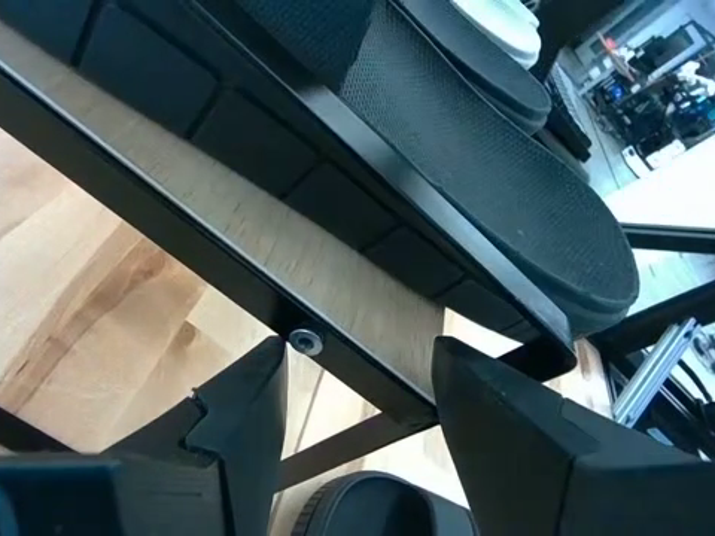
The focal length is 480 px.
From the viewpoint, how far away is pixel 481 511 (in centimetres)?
8.4

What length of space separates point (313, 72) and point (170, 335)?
0.560 feet

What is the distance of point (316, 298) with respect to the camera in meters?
0.103

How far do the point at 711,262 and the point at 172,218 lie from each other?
0.609m

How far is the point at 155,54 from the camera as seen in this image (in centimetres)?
8.9

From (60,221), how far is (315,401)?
0.160m

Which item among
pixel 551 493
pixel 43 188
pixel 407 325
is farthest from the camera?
pixel 43 188

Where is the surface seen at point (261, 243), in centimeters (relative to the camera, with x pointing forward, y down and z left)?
(10.1, -0.5, 2.0)

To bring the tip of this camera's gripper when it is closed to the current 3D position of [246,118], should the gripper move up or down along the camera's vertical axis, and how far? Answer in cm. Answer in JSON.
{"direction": "up", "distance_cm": 5.0}

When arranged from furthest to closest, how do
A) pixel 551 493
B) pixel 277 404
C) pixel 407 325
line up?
pixel 407 325, pixel 277 404, pixel 551 493

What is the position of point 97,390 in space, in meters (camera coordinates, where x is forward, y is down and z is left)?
(0.191, 0.051, 0.108)

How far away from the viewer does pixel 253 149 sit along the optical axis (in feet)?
0.331

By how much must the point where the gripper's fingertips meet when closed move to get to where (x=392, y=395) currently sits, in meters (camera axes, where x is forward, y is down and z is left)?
(0.000, 0.009, -0.007)

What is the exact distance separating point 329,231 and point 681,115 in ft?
13.595

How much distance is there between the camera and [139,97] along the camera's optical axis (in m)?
0.095

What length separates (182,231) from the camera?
9.5 cm

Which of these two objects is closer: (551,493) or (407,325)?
(551,493)

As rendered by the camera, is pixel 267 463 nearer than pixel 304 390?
Yes

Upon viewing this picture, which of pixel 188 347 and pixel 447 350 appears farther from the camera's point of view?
pixel 188 347

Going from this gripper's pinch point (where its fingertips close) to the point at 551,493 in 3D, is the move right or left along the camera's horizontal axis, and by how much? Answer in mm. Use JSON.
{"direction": "right", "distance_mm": 24}

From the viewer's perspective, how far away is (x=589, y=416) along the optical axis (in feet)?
0.232

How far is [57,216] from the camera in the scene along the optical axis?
0.709ft

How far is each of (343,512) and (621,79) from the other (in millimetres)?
4179

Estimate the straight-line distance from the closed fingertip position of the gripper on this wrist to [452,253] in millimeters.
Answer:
30

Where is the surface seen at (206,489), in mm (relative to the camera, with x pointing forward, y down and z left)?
(51, 24, 17)

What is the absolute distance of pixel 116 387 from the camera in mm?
198

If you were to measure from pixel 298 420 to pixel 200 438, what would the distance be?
204 millimetres
